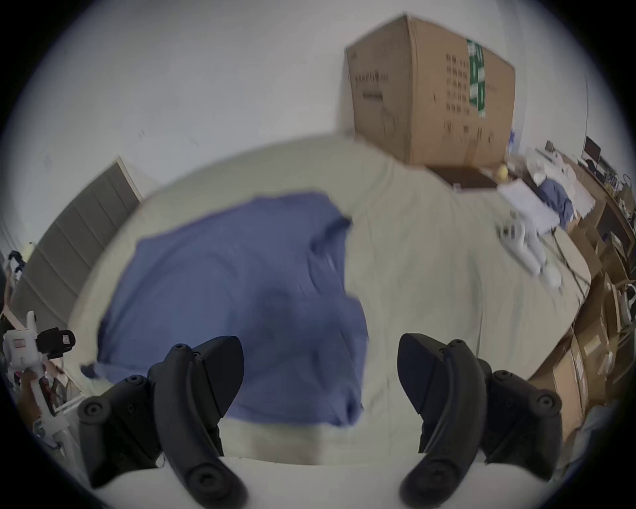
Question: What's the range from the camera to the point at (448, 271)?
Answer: 256 millimeters.

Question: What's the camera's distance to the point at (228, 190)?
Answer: Somewhere near 565 millimeters.

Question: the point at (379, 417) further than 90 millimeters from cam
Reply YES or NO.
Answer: YES

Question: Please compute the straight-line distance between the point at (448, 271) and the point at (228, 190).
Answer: 645 millimeters

